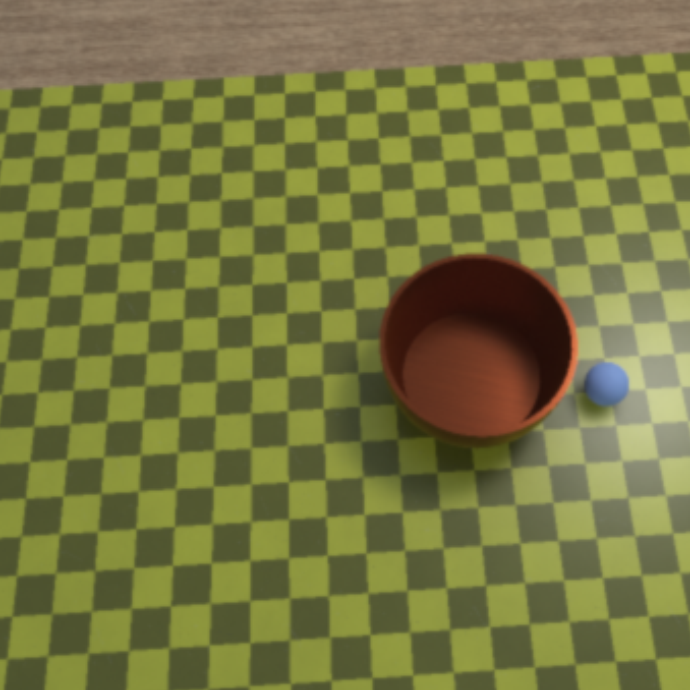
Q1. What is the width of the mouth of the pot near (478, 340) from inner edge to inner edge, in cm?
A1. 16

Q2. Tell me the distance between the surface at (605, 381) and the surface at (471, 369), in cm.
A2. 12

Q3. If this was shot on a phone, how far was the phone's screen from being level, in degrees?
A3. 23

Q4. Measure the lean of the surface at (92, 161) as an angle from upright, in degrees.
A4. 90

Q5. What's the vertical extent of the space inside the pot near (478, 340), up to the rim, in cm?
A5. 8

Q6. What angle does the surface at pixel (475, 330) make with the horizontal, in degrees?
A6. 0

